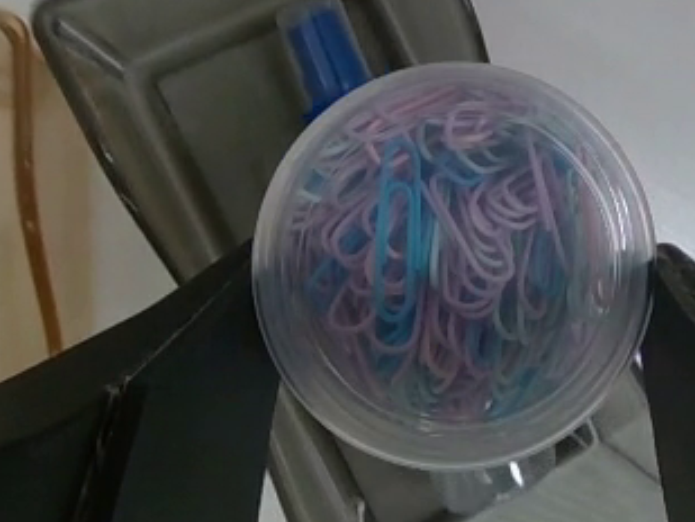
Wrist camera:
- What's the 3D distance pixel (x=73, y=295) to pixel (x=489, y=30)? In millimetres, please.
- 129 millimetres.
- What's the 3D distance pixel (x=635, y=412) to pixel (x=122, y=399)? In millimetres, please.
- 191 millimetres.
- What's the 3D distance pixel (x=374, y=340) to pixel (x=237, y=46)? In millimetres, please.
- 126 millimetres.
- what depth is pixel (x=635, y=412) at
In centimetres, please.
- 24.8 centimetres.
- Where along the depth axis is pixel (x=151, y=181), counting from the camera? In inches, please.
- 8.8 inches.
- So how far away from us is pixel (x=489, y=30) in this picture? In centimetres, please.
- 23.9 centimetres.
